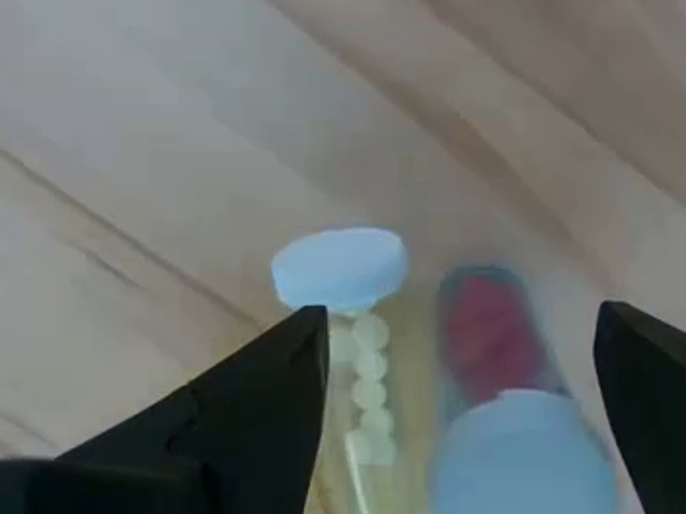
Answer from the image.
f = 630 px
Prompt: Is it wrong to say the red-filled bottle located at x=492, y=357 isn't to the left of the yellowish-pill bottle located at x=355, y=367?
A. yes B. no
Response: B

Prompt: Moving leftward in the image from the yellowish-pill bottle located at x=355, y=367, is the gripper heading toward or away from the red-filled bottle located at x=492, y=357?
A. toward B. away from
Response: B

